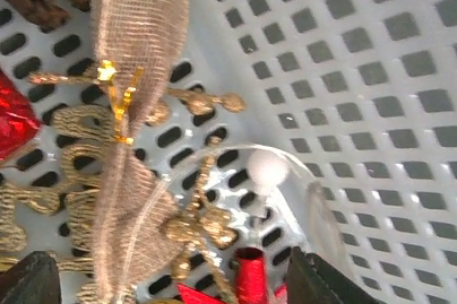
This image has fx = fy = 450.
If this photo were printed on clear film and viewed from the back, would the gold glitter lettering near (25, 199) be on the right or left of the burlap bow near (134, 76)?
right
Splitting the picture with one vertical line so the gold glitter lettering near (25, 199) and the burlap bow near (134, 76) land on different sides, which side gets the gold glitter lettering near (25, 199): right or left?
left
